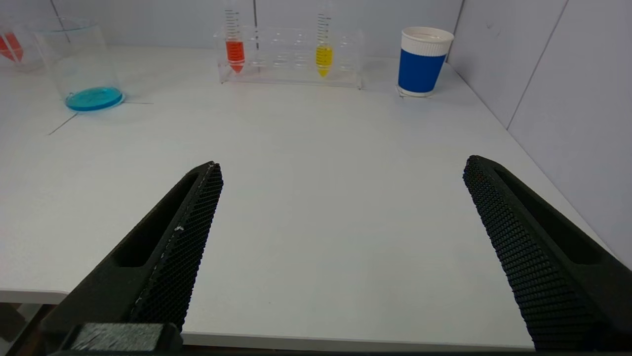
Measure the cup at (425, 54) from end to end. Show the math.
Actual span ≈ 10.8 cm
Edges: (422, 96), (428, 27)
Span in the image = √((428 − 422)² + (96 − 27)²) = 69 px
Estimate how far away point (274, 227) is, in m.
0.285
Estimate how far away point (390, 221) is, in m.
0.296
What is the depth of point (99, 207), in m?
0.296
